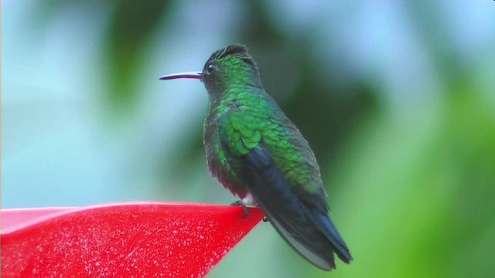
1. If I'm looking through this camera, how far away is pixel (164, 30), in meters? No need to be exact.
~0.54 meters
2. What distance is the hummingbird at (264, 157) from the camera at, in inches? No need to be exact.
~15 inches
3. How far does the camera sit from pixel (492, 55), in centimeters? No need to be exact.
~52 centimeters
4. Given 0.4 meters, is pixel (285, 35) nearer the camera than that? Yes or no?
No
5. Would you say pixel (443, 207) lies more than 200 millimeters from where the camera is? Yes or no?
Yes
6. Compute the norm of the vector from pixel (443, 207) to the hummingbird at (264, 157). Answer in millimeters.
~103 millimeters
